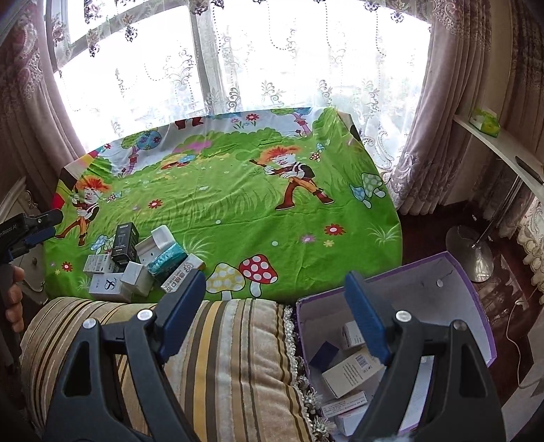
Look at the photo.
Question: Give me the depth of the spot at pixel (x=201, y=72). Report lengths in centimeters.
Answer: 62.9 centimeters

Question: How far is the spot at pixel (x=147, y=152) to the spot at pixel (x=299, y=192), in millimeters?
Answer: 568 millimeters

